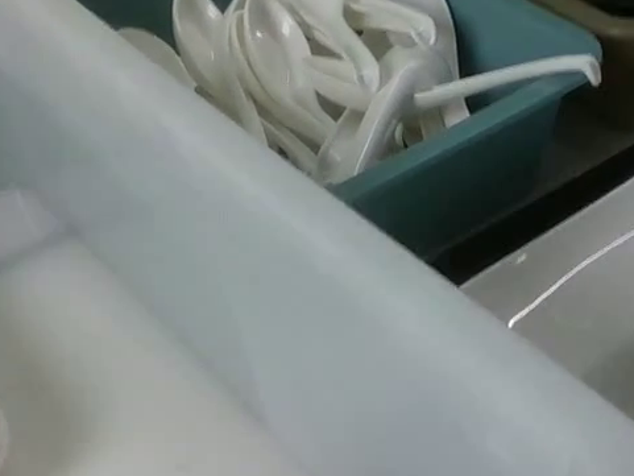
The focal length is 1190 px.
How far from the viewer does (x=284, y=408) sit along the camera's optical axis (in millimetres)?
512

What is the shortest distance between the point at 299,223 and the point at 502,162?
0.18 m

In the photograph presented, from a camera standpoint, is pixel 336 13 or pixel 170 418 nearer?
pixel 170 418

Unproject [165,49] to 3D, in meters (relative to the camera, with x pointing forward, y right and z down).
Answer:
(0.662, -0.081, -0.102)

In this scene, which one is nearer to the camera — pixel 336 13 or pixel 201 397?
pixel 201 397

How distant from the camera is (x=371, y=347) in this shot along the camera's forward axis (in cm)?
41.7

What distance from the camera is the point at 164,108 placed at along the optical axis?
506 mm

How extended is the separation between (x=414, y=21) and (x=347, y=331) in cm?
27.3

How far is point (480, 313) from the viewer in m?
0.38

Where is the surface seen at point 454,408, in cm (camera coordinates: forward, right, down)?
(38.2, 4.4, 5.5)

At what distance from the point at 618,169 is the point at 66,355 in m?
0.30

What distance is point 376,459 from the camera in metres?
0.45

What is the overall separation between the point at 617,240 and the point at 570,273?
0.114 feet

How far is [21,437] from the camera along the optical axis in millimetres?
560

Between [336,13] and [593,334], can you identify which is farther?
[336,13]

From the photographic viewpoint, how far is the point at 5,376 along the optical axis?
1.946 feet

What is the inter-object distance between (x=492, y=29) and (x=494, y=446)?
0.34 m

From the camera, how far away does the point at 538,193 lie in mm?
639

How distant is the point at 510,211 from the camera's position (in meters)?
0.63

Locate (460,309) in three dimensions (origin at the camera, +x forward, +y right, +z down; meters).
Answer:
(0.381, 0.046, 0.023)

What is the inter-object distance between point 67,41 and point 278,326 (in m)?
0.18
